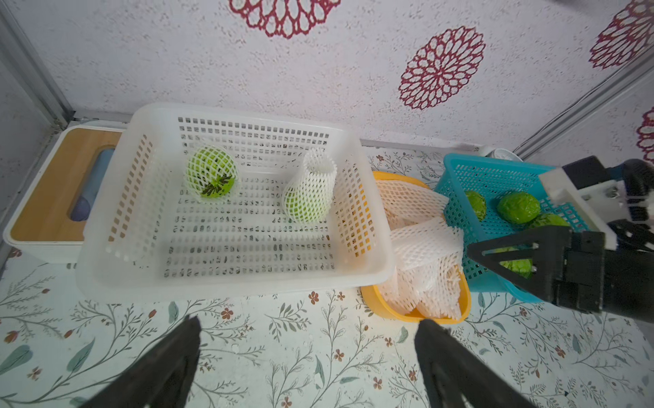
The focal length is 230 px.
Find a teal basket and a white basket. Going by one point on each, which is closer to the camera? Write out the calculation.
Teal basket: pixel (496, 177), depth ≈ 50.5 cm
White basket: pixel (169, 247), depth ≈ 33.4 cm
Compare the depths: 33.4 < 50.5
Answer: white basket
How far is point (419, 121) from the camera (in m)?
0.579
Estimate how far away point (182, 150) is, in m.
0.382
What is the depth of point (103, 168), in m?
0.320
